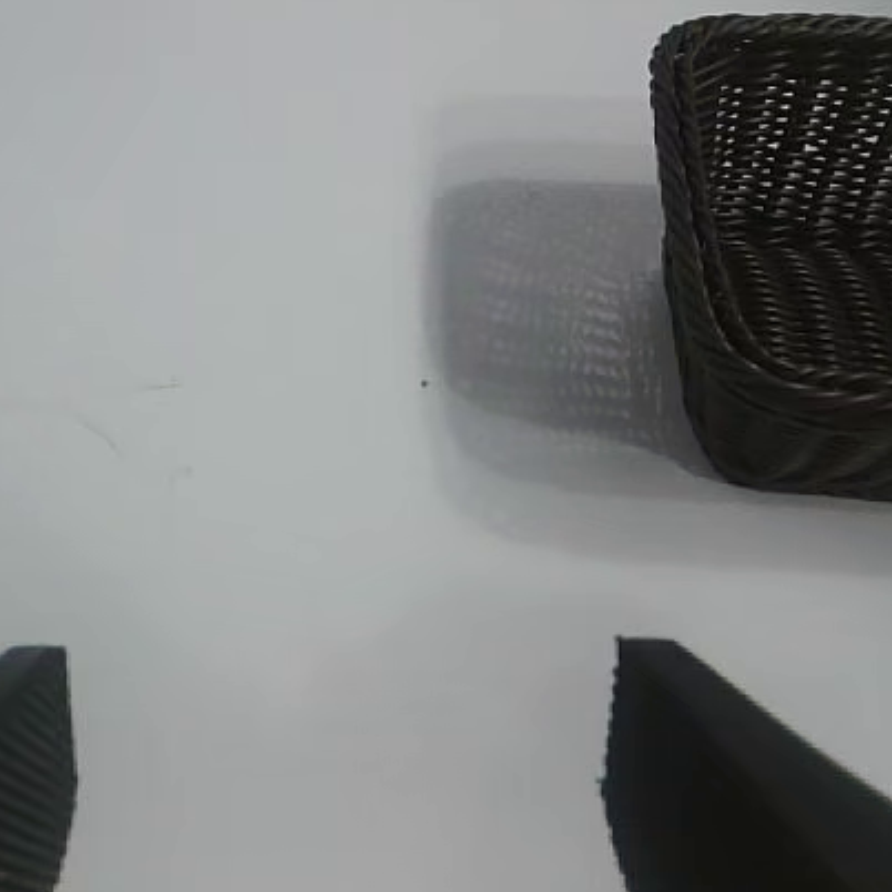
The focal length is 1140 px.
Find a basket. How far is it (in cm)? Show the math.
Location: (853, 165)
Edge pixels: (849, 18), (849, 495)
Size in the image = 495 − 18 = 477 px
Real size ≈ 19.0 cm
Distance = focal length × real size ÷ size in the image = 1140 × 19.0 ÷ 477 = 45.4 cm
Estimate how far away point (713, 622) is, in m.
0.398
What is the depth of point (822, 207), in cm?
50.5
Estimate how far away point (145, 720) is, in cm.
36.8
